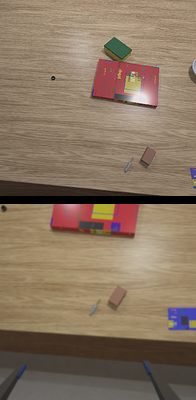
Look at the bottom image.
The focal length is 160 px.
Centering the claw on the block means moving it 6.6 centimetres to the right and 0.3 centimetres up.
Right now, the card is 32.9 centimetres from the gripper tips.
Distance from the claw tips to the plug is estimated at 26.5 centimetres.
Along where the gripper points, the separation between its tips and the block is 26.1 centimetres.
